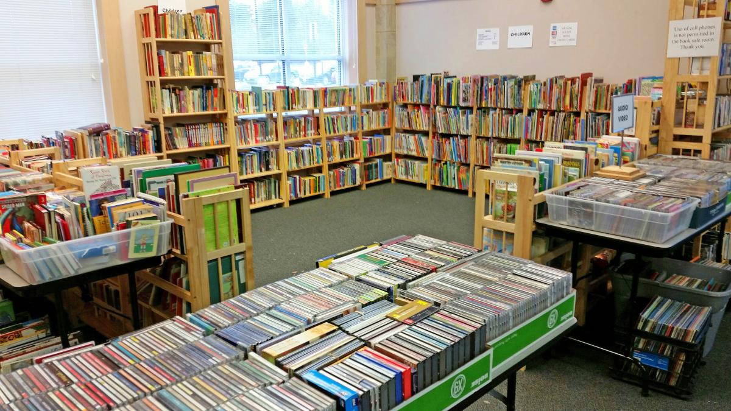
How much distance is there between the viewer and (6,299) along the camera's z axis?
10.1 ft

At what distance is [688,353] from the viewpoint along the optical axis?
285cm

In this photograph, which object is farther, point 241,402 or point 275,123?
point 275,123

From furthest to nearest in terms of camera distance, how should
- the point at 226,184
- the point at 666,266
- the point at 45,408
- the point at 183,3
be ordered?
1. the point at 183,3
2. the point at 666,266
3. the point at 226,184
4. the point at 45,408

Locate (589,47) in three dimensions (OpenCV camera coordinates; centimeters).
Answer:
(262, -184, 632)

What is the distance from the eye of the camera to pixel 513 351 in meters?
1.96

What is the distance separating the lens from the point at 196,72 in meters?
5.80

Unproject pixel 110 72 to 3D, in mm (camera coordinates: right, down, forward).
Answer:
(-2624, -1373, 5566)

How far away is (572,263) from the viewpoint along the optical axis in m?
3.22

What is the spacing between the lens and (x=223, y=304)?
202 cm

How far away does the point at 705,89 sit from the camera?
419 cm

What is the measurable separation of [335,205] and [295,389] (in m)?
5.25

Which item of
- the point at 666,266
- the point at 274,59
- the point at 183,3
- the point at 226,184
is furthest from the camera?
the point at 274,59

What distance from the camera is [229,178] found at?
285 centimetres

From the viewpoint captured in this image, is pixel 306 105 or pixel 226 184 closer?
pixel 226 184

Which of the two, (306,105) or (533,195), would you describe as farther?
(306,105)

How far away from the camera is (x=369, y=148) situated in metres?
7.55

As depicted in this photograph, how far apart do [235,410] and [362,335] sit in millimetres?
505

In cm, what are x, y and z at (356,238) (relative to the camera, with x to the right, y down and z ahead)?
(-9, 33, 538)

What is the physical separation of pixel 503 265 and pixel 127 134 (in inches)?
164

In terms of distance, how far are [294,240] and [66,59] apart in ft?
9.82

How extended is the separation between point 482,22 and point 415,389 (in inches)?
256

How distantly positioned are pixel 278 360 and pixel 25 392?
70 cm
